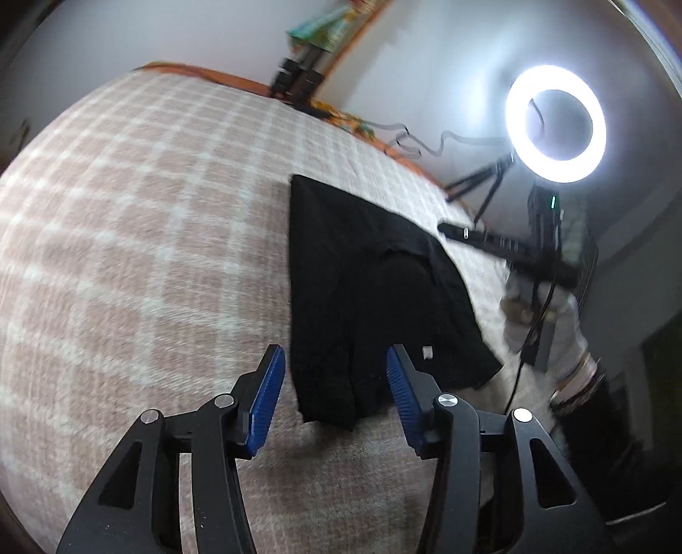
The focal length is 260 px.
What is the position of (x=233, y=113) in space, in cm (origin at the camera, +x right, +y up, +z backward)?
(-13.5, 22.1, -27.0)

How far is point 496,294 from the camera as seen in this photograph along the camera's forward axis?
429 mm

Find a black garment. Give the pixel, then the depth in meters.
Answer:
(366, 290), 0.213 meters

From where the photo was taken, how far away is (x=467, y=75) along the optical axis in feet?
1.191

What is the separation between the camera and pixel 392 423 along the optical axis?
170mm

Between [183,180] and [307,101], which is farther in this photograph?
[307,101]

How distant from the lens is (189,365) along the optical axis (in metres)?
0.120

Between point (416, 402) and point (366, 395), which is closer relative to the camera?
point (416, 402)

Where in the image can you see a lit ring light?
(554,113)

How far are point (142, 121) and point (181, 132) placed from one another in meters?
0.055

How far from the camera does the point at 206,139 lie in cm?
21.8

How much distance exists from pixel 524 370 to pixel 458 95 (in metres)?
0.562

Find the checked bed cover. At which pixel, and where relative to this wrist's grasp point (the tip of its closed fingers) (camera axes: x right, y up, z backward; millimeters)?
(141, 238), offset (-131, 65, -7)

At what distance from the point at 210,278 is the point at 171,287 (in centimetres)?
2.7

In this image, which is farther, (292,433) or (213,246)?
(213,246)

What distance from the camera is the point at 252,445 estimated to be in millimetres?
64

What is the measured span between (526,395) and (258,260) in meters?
0.444

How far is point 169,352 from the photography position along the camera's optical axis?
11.7 cm

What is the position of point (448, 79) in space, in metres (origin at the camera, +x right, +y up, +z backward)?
(0.229, 0.419, -0.380)

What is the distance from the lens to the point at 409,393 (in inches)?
3.20
